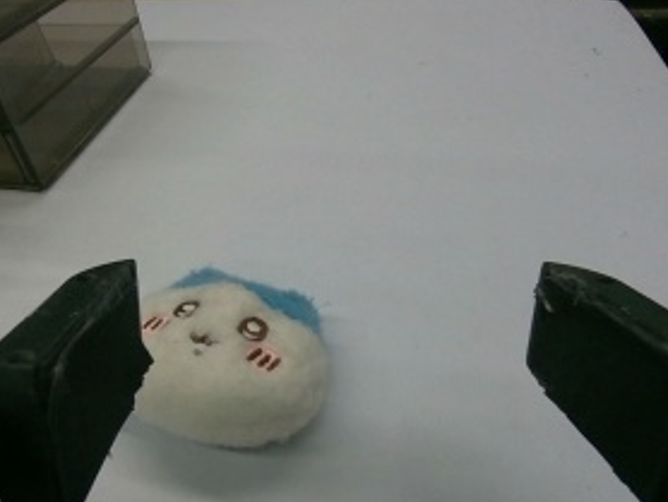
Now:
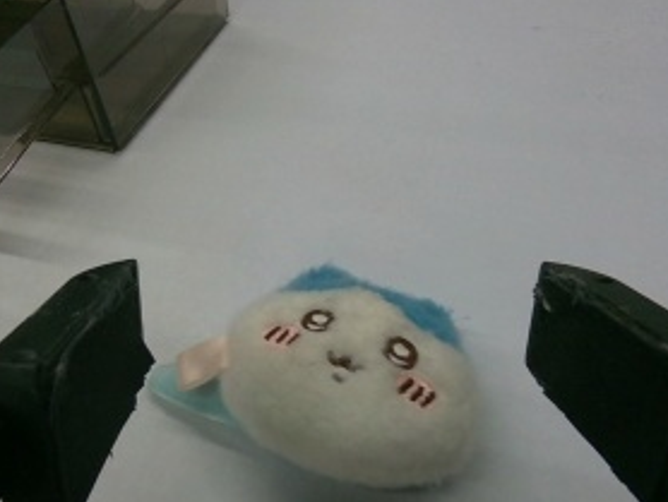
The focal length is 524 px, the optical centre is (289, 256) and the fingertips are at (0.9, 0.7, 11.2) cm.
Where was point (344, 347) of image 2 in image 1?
[204, 327]
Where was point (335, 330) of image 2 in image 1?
[198, 314]
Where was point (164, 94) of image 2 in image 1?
[87, 139]
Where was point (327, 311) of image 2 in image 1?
[195, 300]
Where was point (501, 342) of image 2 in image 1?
[365, 326]
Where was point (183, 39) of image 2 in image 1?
[107, 90]
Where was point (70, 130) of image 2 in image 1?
out of view
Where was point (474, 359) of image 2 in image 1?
[335, 339]
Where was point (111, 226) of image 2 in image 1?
[34, 255]
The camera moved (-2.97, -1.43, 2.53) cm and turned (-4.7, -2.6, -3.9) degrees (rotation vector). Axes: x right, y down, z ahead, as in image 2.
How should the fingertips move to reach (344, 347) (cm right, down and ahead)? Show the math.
Same point in image 1: (204, 327)
Lens distortion: small
Corrected for the turn = (204, 327) rotated by (4.7, 2.6, 3.9) degrees = (226, 278)
Shift in x = 226 - 344 = -118 px
Pixels from centre = 226 - 289 = -63 px
Depth = (focal length * move right - pixels from centre * move ahead) / shift = (524 * (-2.97) - (-63) * 2.53) / (-118) = (-1556.28 - (-159.39)) / (-118) = -1396.89 / (-118) = 11.8 cm
Right of the camera = (x - centre x) * depth / focal length = (344 - 289) * 11.8 / 524 = 1.2 cm
Down from the camera = (y - centre y) * depth / focal length = (347 - 256) * 11.8 / 524 = 2.0 cm
Offset = (right, down, depth) - fingertips = (1.2, 2.0, 11.8) - (0.9, 0.7, 11.2) = (0.3, 1.3, 0.6) cm
If I closed now, would that point be between the fingertips? maybe
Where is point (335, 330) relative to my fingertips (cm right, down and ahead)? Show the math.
Same point in image 1: (198, 314)
Lens distortion: small
Corrected for the turn = (198, 314) rotated by (4.7, 2.6, 3.9) degrees = (220, 265)
Shift in x = 220 - 335 = -115 px
Pixels from centre = 220 - 289 = -69 px
Depth = (focal length * move right - pixels from centre * move ahead) / shift = (524 * (-2.97) - (-69) * 2.53) / (-115) = (-1556.28 - (-174.57)) / (-115) = -1381.71 / (-115) = 12.0 cm
Right of the camera = (x - centre x) * depth / focal length = (335 - 289) * 12.0 / 524 = 1.1 cm
Down from the camera = (y - centre y) * depth / focal length = (330 - 256) * 12.0 / 524 = 1.7 cm
Offset = (right, down, depth) - fingertips = (1.1, 1.7, 12.0) - (0.9, 0.7, 11.2) = (0.2, 1.0, 0.8) cm
If I closed now, would that point be between the fingertips? maybe
